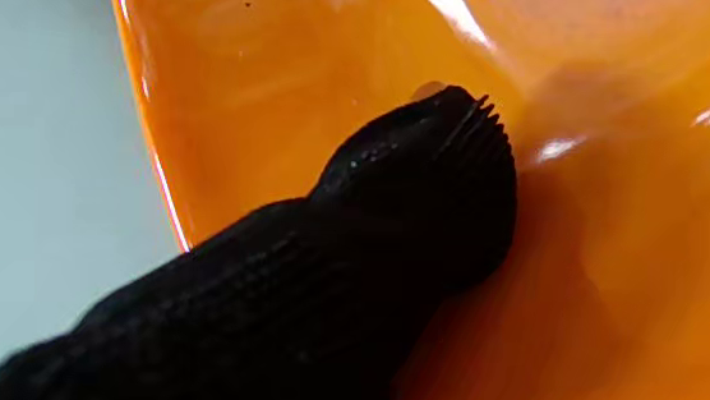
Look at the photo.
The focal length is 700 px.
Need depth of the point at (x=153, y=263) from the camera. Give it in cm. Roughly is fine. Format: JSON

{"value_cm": 38}

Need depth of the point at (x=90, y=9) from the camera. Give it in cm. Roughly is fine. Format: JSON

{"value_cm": 42}

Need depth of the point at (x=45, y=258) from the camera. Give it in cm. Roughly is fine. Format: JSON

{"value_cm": 38}

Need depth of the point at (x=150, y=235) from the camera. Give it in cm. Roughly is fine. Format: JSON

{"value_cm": 38}

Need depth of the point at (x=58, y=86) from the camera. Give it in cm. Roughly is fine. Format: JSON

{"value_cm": 41}

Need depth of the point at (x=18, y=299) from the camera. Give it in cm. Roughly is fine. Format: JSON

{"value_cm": 37}

